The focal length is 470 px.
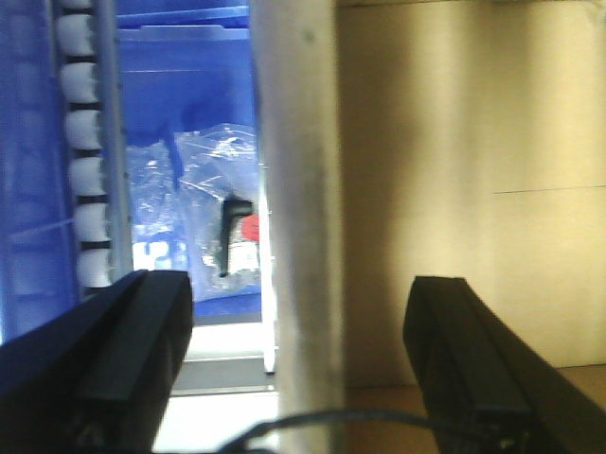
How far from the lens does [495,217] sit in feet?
1.058

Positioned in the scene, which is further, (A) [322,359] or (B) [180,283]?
(B) [180,283]

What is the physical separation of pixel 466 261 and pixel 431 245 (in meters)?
0.027

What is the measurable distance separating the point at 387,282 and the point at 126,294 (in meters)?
0.243

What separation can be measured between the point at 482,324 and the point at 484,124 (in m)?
0.251

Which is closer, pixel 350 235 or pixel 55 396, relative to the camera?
pixel 55 396

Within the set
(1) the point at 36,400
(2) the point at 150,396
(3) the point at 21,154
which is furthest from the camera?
(3) the point at 21,154

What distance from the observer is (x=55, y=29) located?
1.156 ft

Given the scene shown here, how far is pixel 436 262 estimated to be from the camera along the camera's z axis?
321mm

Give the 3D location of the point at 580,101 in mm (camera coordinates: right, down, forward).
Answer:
(194, -70, 319)

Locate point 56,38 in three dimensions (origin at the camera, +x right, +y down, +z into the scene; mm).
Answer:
(-175, -125, 354)

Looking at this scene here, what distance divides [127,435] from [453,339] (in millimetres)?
62

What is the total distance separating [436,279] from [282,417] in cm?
5.7

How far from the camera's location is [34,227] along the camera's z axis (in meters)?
0.325

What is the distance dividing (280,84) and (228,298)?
82.3cm

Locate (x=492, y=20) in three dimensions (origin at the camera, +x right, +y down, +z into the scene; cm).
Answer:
(13.5, -12.4, 31.7)

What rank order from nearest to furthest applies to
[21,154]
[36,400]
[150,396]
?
1. [36,400]
2. [150,396]
3. [21,154]

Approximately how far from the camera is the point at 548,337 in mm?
327

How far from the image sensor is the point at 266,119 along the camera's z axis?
83mm

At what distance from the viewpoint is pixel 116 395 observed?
77 mm

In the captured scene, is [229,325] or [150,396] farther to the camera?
[229,325]

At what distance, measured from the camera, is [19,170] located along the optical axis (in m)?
0.307

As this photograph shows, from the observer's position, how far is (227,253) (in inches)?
33.99
